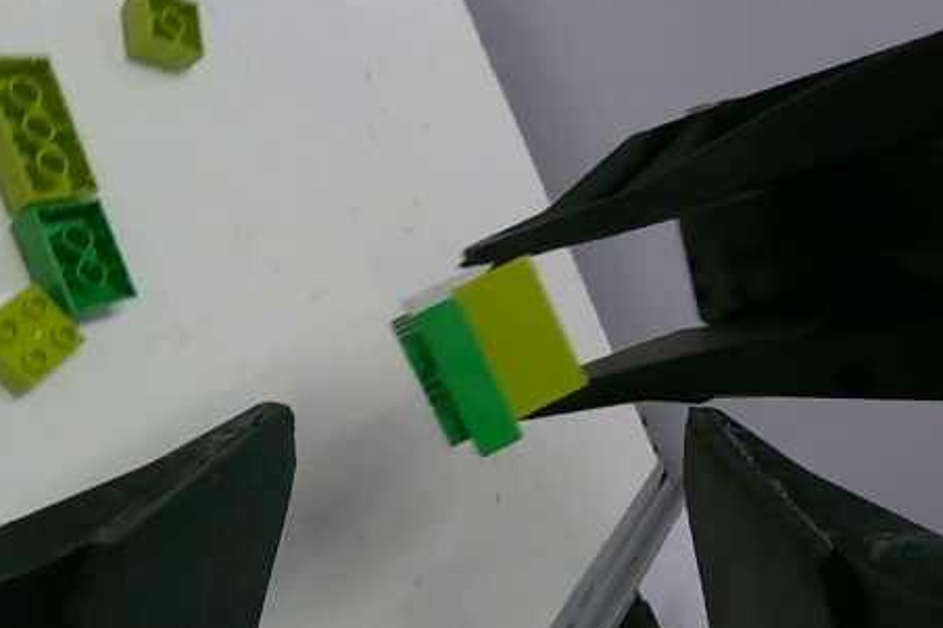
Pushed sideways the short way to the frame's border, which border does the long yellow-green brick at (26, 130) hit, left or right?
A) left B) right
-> A
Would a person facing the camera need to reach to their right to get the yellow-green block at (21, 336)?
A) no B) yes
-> B
